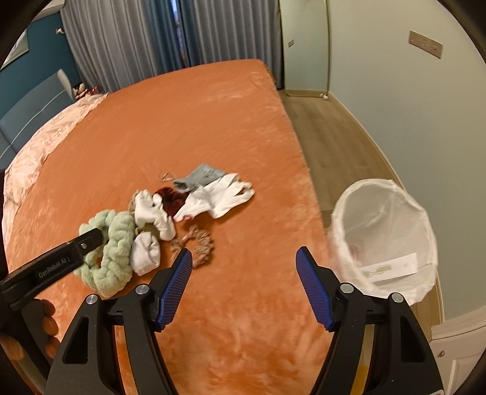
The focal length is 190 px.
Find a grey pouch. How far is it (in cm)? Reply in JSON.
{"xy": [200, 178], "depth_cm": 39.4}
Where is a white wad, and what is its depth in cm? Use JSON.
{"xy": [146, 251], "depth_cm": 25.5}
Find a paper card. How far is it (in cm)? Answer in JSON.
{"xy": [392, 267], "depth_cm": 31.1}
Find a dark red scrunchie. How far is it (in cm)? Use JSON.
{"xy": [170, 197], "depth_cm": 35.0}
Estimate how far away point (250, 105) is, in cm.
58.3
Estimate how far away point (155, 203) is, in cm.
32.7
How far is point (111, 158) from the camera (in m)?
0.51
